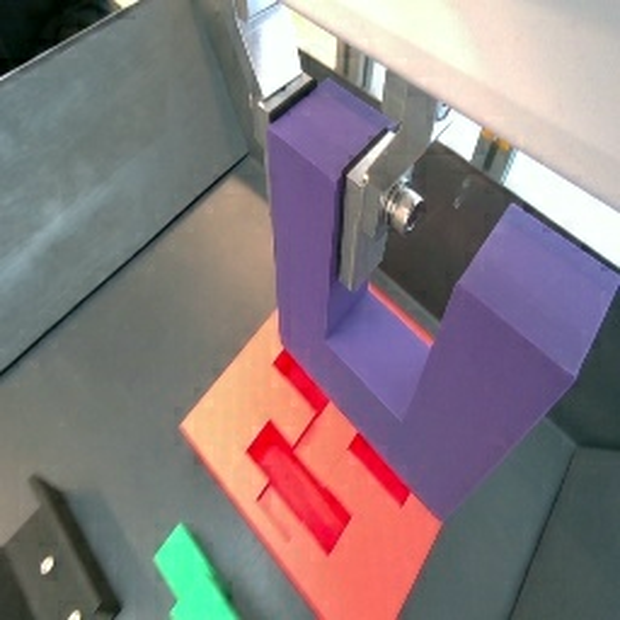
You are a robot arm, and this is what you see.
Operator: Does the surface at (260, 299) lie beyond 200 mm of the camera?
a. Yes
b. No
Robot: a.
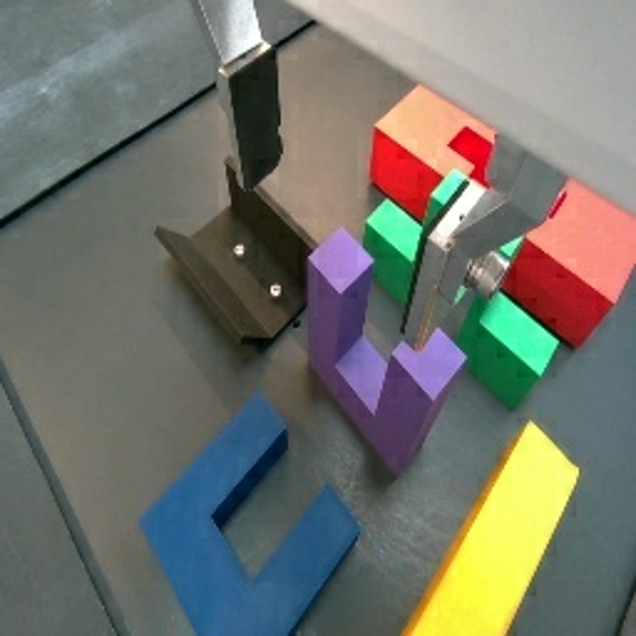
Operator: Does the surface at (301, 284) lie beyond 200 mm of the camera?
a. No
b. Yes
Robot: b.
